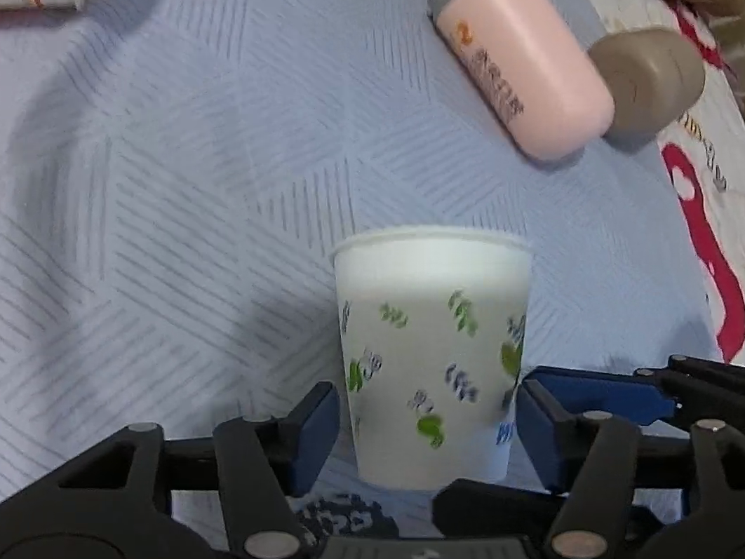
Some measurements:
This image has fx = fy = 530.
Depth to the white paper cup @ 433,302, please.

138mm

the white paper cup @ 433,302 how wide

52mm

